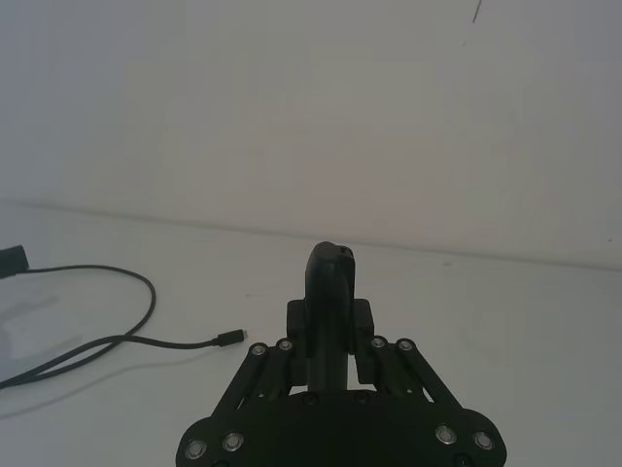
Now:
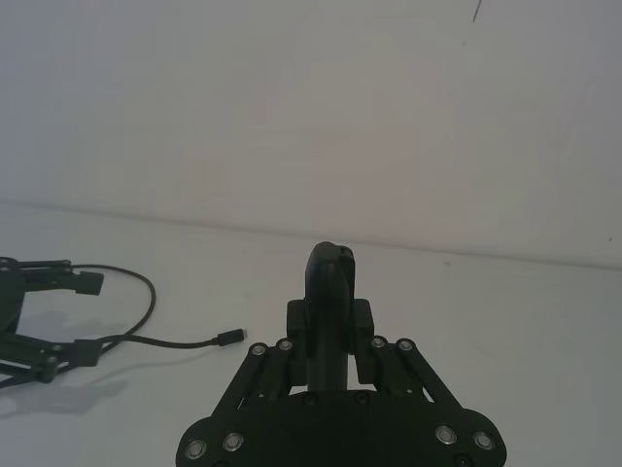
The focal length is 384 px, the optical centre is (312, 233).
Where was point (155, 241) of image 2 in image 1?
[154, 242]
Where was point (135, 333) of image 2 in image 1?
[135, 333]
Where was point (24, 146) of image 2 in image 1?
[23, 147]
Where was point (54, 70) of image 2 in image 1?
[54, 71]
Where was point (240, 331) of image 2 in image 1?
[240, 331]
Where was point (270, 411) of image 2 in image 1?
on the gripper
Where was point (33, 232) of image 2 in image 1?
[32, 232]
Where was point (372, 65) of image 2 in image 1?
[372, 67]
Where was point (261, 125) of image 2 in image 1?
[261, 126]
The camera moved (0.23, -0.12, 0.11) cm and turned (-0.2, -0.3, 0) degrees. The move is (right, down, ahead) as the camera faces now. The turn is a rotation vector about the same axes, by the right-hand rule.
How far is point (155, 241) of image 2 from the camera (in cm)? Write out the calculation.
Same point in image 1: (154, 242)
Lens distortion: small
With the camera's turn undone = (154, 242) rotated by (0.2, 0.3, 0) degrees = (156, 241)
Parallax in x = 156 - 155 = 1 px, too small to triangulate
Estimated depth ≈ 58.5 cm
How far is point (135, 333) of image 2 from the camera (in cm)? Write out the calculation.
Same point in image 1: (135, 333)
Lens distortion: small
With the camera's turn undone = (135, 333) rotated by (0.2, 0.3, 0) degrees = (138, 331)
Parallax in x = 138 - 135 = 3 px, too small to triangulate
Estimated depth ≈ 41.3 cm
